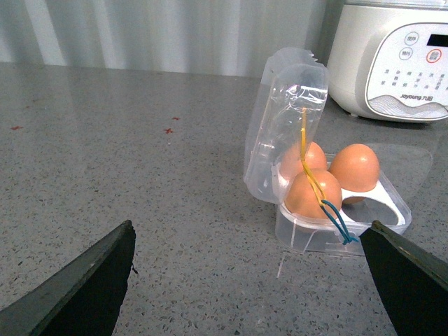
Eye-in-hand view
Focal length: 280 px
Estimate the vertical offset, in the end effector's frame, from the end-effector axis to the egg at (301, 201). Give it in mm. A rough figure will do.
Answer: 53 millimetres down
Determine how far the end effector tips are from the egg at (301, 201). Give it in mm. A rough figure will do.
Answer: 117 millimetres
